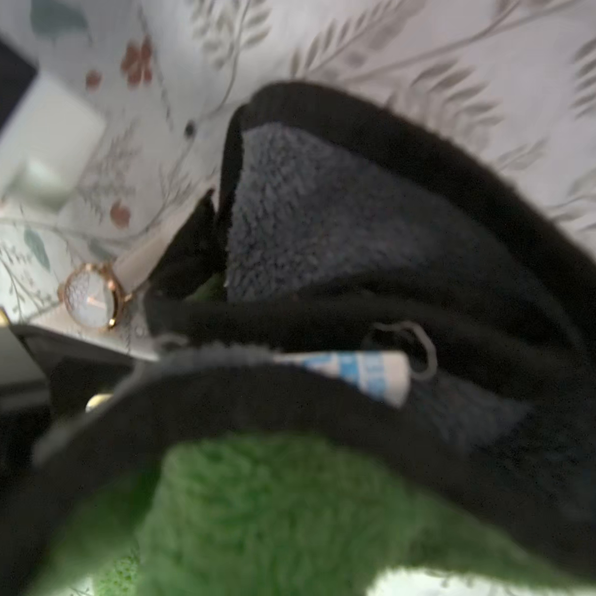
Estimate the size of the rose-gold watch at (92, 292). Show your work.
Actual span ~ 3.4 cm
Opposite edges: (76, 269), (115, 326)
Span in the image = sqrt((115 - 76)**2 + (326 - 269)**2) = 69 px
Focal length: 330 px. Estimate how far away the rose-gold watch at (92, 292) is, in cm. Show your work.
Distance from the camera = focal length * actual span / span in the image = 330 * 3.4 / 69 = 16.3 cm
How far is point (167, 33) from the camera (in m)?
0.14
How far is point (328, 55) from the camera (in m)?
0.12
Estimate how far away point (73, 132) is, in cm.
9.4
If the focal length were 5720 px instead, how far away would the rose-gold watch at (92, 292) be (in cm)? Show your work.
Distance from the camera = focal length * actual span / span in the image = 5720 * 3.4 / 69 = 281.9 cm
